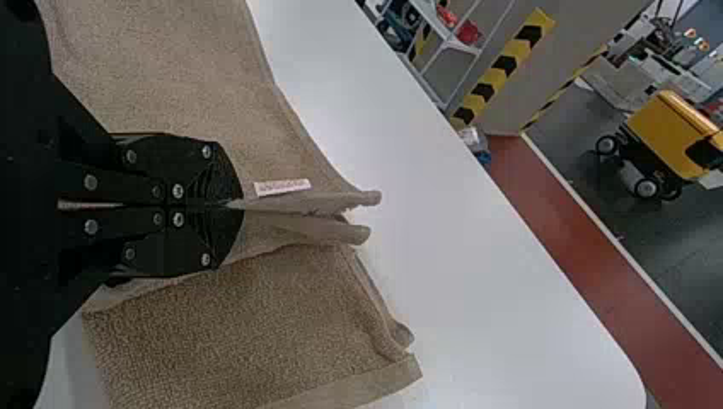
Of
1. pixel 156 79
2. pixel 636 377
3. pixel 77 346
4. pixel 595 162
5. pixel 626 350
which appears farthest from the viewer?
pixel 595 162

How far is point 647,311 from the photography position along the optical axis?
218.5cm

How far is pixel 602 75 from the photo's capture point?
5.53 metres

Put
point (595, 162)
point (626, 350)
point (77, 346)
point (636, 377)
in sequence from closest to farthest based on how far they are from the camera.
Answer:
1. point (77, 346)
2. point (636, 377)
3. point (626, 350)
4. point (595, 162)

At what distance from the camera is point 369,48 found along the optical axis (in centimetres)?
55.4

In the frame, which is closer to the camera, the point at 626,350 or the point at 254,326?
the point at 254,326

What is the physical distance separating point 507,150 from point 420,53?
948mm

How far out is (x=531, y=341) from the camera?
32.2cm

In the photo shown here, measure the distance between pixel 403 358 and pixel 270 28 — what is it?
0.41 meters

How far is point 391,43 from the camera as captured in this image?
2.84 meters

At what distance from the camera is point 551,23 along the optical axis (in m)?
1.94

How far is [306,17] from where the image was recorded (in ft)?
1.71

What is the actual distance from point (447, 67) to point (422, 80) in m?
0.20

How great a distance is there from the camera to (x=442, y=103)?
8.045 ft

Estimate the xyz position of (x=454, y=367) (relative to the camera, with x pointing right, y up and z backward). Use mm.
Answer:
(64, -120, -269)

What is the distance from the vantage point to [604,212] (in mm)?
2845

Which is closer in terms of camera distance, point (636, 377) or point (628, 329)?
point (636, 377)

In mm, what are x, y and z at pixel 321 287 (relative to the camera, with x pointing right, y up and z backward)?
(-32, -58, -256)

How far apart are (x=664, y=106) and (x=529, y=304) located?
3.87 m

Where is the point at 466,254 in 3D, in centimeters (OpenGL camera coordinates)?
(9.6, -5.0, -35.6)

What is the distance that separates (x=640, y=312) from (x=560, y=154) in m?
1.54

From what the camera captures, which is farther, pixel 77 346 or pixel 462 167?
pixel 462 167

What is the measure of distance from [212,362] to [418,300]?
157 mm
